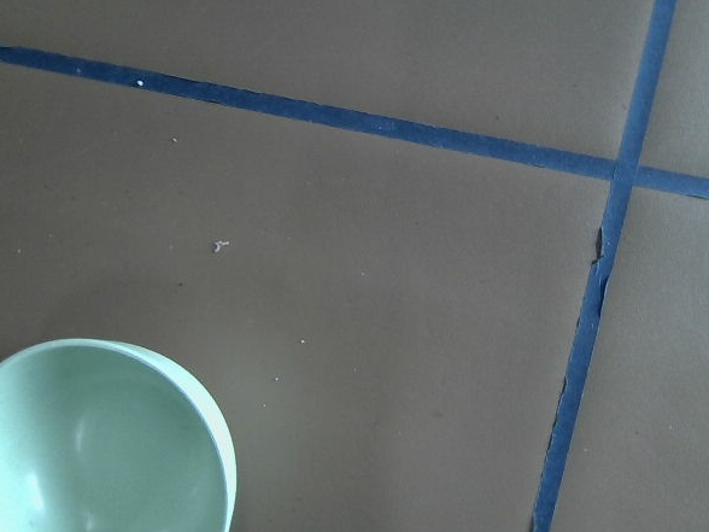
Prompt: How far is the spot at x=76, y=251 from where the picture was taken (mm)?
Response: 300mm

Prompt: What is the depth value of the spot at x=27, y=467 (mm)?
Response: 277mm

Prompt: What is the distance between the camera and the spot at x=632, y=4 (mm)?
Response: 266mm

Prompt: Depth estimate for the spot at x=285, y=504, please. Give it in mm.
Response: 296mm

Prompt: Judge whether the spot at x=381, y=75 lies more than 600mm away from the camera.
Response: no

